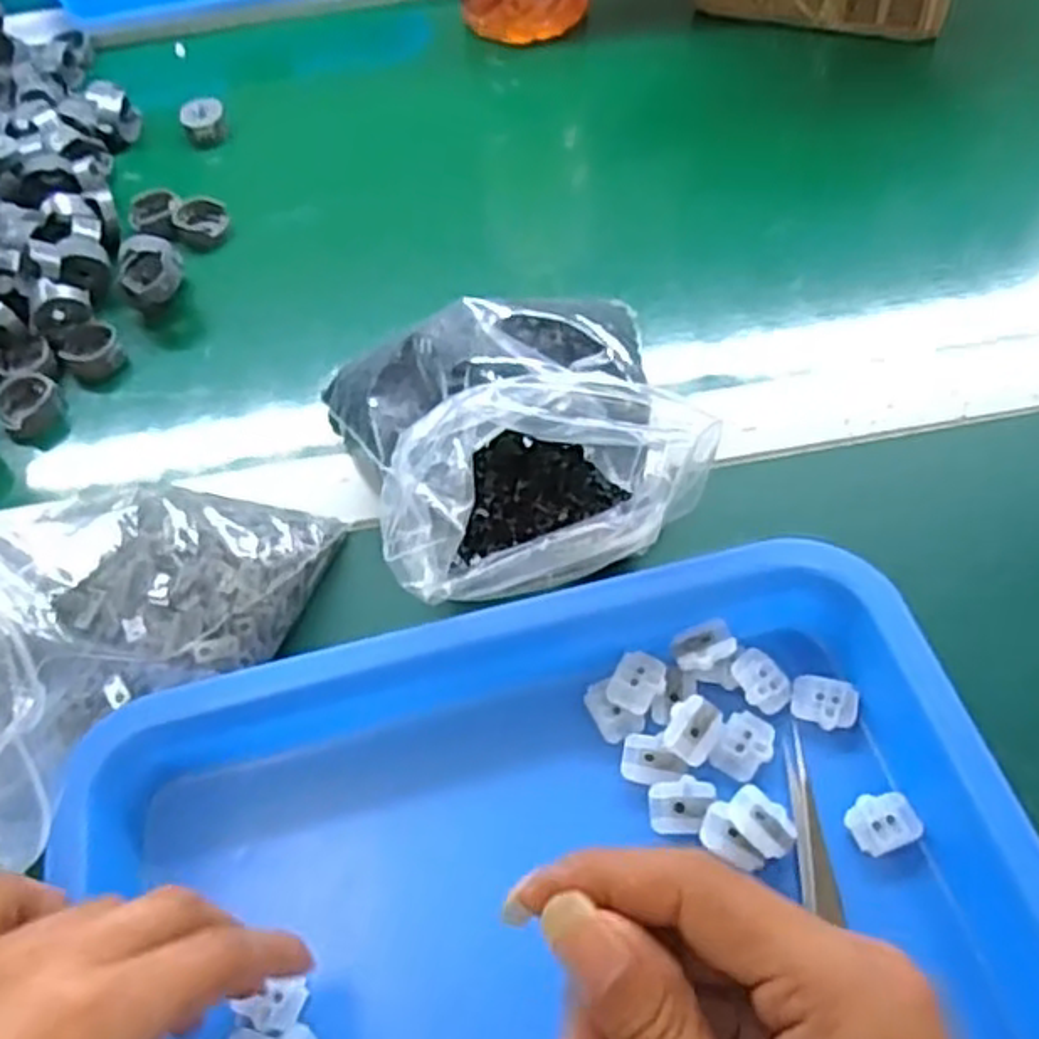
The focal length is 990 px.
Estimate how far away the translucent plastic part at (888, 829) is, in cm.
31.5
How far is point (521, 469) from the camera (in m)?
0.359
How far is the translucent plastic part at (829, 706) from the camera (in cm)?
33.9
